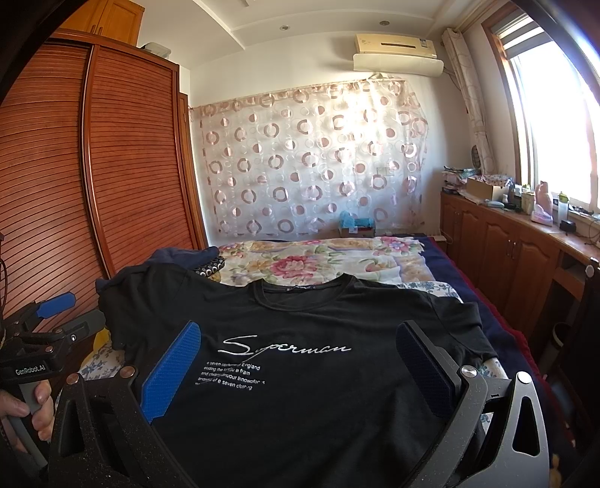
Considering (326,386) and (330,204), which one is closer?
(326,386)

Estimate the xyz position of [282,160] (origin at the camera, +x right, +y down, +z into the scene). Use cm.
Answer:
(-14.9, -88.7, 204.4)

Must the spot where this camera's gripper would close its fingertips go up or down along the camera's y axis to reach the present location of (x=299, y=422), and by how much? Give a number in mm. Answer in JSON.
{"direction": "down", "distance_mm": 132}

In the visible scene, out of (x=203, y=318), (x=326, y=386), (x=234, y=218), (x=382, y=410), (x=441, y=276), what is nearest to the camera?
(x=382, y=410)

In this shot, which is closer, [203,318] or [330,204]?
[203,318]

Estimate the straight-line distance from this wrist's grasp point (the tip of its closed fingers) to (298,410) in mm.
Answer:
149

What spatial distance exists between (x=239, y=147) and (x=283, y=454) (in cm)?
233.4

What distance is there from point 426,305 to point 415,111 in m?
2.145

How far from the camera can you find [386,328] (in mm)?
305

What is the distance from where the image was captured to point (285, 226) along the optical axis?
89.24 inches

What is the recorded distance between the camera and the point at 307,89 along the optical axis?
1.767m

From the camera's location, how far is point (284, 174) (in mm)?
2091

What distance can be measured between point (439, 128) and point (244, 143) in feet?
6.258

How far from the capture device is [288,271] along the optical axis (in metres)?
1.219

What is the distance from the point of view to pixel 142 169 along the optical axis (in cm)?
93.4

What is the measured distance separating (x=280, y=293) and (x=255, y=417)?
26.9 centimetres

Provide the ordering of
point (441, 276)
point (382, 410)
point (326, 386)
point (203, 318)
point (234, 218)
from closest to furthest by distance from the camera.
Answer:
point (382, 410) → point (326, 386) → point (203, 318) → point (441, 276) → point (234, 218)

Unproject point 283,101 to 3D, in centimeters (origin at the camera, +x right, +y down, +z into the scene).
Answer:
(-14.6, -144.5, 184.0)

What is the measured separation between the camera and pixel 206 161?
2.145 meters

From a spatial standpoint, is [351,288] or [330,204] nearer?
[351,288]

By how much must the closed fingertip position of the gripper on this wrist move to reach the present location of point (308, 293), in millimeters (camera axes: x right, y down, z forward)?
(17, 34, 309)

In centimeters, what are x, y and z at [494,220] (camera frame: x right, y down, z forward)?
(129.3, -23.0, 112.5)

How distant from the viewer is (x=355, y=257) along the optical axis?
4.196 feet

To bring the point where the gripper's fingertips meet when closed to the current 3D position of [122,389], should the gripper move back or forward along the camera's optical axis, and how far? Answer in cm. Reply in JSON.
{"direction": "back", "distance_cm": 7.5}

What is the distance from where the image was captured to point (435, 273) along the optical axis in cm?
97.5

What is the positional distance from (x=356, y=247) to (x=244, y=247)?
0.736 m

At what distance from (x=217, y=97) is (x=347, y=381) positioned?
2.593 meters
